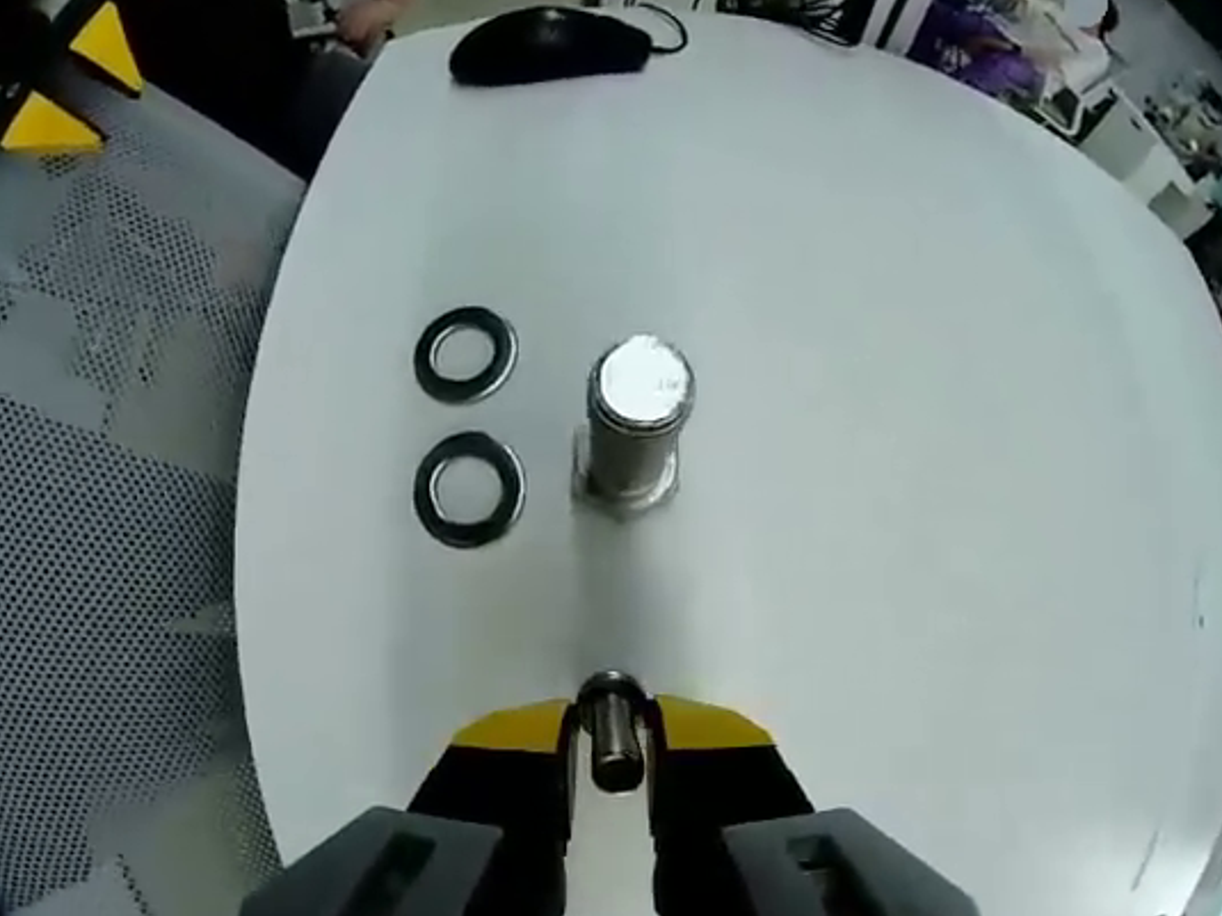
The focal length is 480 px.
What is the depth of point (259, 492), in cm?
14.9
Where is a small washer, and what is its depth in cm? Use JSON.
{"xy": [462, 535], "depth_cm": 14.2}
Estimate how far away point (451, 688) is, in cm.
13.5
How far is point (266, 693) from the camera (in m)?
0.135
